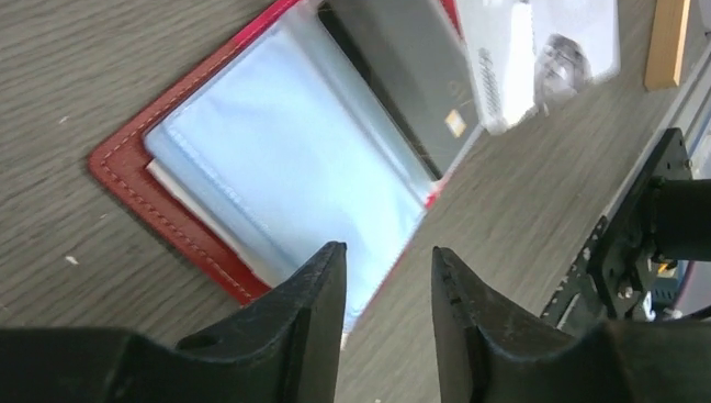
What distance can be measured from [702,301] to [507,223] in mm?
334

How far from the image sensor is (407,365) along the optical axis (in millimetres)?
205

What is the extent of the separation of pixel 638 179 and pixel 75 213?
0.373 meters

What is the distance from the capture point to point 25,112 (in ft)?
0.411

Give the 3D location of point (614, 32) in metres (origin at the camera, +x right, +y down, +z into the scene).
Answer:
(0.087, -0.057, 0.151)

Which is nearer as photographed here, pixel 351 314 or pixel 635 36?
pixel 351 314

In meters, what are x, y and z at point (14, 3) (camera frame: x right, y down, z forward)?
(-0.085, -0.049, 0.124)

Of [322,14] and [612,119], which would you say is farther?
[612,119]

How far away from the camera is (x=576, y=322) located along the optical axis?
29.5cm

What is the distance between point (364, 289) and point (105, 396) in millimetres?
144

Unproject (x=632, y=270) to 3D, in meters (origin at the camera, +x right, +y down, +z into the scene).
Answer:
(0.200, 0.050, 0.326)

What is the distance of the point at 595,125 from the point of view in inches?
12.45

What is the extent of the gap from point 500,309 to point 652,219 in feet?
1.022

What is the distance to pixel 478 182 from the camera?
0.777 ft

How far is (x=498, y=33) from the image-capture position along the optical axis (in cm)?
13.9

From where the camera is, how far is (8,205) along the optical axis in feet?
0.404

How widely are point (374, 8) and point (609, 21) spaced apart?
8.5 centimetres

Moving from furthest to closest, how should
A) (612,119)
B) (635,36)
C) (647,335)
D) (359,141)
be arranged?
(635,36) > (612,119) > (359,141) > (647,335)

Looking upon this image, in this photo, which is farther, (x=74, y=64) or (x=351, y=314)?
(x=351, y=314)

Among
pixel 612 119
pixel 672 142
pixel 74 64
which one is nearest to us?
pixel 74 64

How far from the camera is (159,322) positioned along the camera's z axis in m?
0.144

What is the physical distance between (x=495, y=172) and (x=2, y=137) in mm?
201

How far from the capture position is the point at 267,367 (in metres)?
0.065
